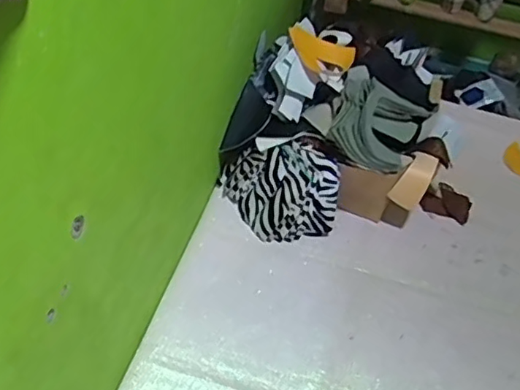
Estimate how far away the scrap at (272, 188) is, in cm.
96.9
